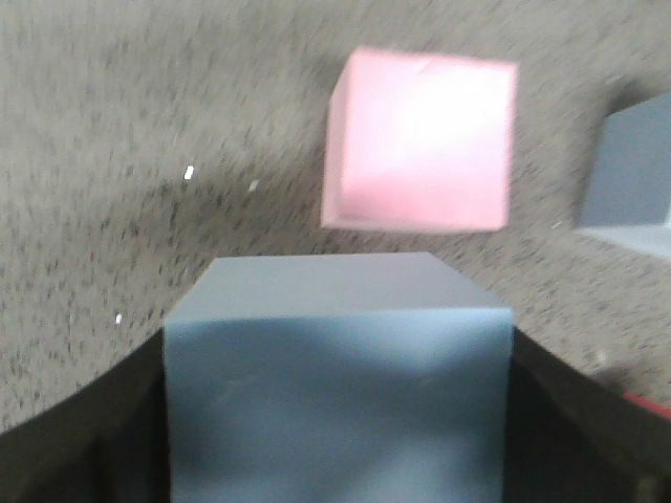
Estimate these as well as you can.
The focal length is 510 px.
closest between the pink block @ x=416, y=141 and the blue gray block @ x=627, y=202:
the pink block
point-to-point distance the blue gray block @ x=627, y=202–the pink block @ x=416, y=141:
11 cm
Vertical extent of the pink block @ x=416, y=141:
6 cm
